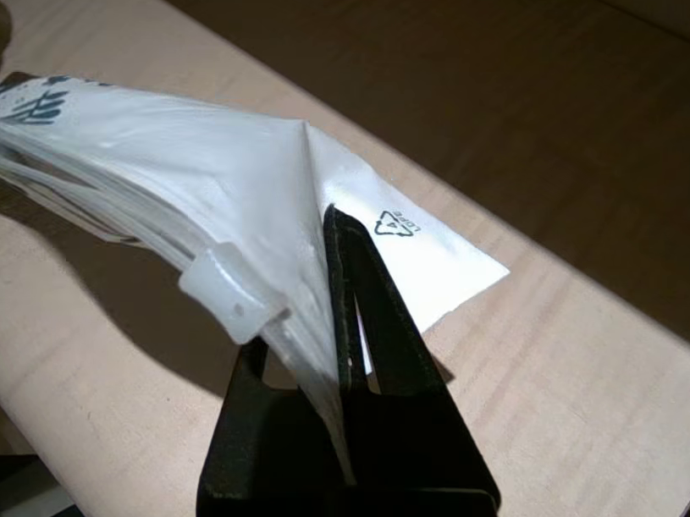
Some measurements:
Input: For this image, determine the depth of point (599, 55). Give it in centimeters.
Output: It's roughly 29.5 cm from the lens.
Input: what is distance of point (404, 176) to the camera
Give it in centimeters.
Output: Looks like 26.3 cm.
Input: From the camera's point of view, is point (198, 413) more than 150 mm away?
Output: Yep.
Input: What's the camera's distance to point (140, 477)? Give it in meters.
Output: Estimated at 0.205 m.
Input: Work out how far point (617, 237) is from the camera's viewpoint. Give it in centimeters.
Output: Around 25.1 cm.
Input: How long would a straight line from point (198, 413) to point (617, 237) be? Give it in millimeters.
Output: Close to 191 mm.
